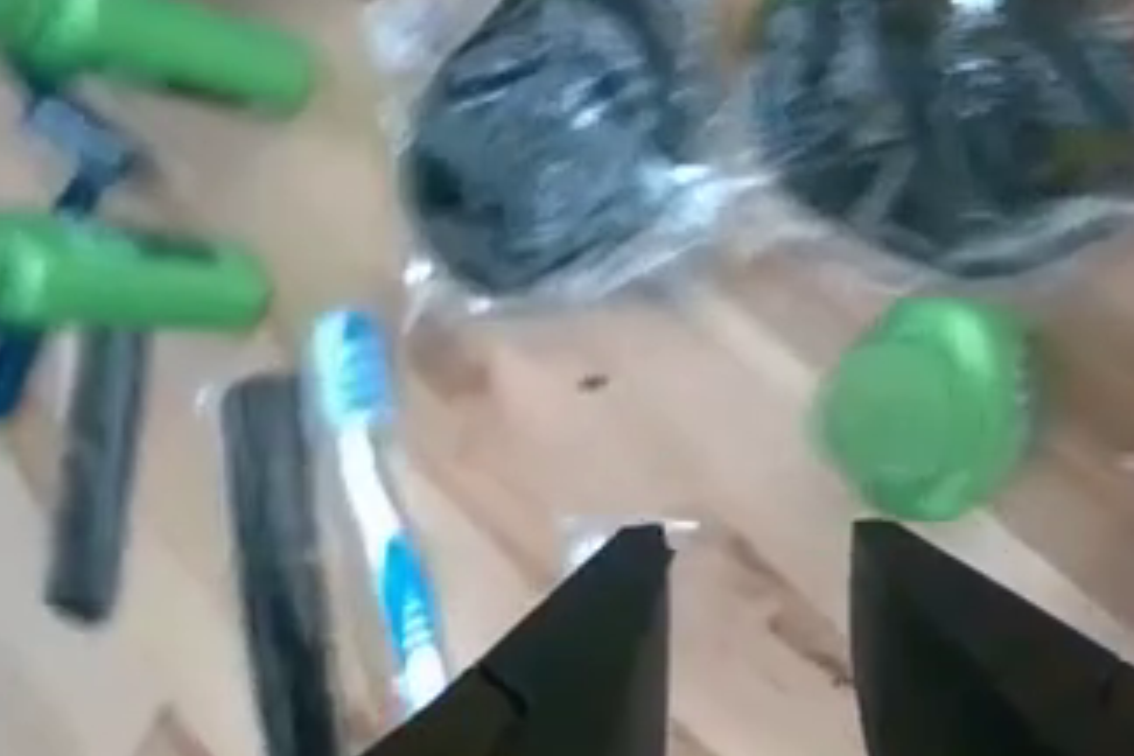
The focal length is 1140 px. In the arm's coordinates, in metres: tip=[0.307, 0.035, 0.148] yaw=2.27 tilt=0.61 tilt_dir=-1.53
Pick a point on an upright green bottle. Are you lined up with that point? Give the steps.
Upright green bottle: at (925, 404)
Spot straight below the gripper: (969, 491)
Offset right in the image ≈ -0.004 m
Offset up in the image ≈ 0.014 m
Image right, in the arm's axes = (cos(yaw), sin(yaw)) = (cos(2.27), sin(2.27)) = (-0.644, 0.765)
Image up, in the arm's axes = (-sin(yaw), cos(yaw)) = (-0.765, -0.644)
Move = offset right × image right + offset up × image up = -0.004 × (-0.644, 0.765) + 0.014 × (-0.765, -0.644) = (-0.008, -0.012) m
New position = tip + move = (0.307, 0.035) + (-0.008, -0.012) = (0.299, 0.023) m
Length of the move = √((-0.008)² + (-0.012)²) = 0.014 m
Lined up (within 0.02 m)? 0.014 < 0.02, so yes
